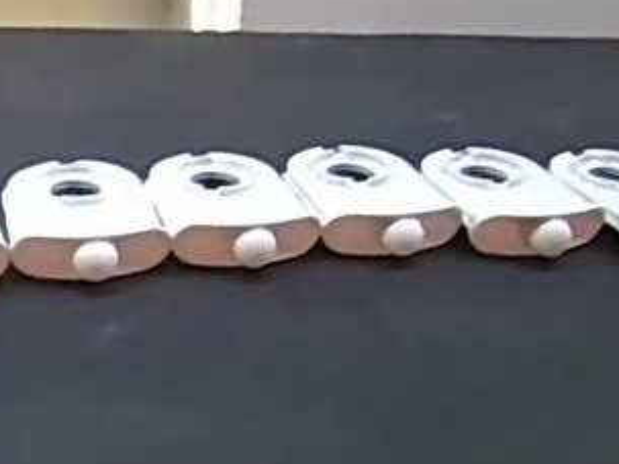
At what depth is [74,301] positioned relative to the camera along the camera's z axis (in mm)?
447

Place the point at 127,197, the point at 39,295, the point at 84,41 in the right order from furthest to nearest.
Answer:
the point at 84,41
the point at 127,197
the point at 39,295

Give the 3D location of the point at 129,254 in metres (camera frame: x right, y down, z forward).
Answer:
(-0.069, 0.009, 0.469)

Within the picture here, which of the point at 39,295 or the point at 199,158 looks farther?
the point at 199,158

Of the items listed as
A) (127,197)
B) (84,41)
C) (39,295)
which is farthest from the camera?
(84,41)

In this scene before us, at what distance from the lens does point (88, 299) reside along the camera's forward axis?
1.468 ft

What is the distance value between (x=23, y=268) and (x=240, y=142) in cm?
23.6

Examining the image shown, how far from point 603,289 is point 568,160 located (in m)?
0.097

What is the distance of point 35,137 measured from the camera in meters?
0.675

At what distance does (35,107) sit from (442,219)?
0.279 m

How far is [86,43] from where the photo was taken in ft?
2.177

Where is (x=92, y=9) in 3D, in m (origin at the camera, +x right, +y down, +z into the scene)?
(-0.332, -0.341, 1.877)

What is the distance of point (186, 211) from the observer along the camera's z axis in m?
0.484

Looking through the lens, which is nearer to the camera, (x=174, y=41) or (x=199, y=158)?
(x=199, y=158)

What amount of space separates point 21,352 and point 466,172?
22.4 cm

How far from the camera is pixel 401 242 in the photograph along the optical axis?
1.591 ft

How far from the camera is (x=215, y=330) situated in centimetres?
44.8

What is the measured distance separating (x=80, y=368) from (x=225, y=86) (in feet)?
0.926

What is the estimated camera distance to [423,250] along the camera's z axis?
0.490m

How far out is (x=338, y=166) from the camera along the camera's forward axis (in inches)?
21.13

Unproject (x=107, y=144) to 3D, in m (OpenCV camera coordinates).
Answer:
(-0.111, -0.048, 0.672)

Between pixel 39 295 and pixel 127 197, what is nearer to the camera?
pixel 39 295

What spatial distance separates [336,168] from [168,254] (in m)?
0.101
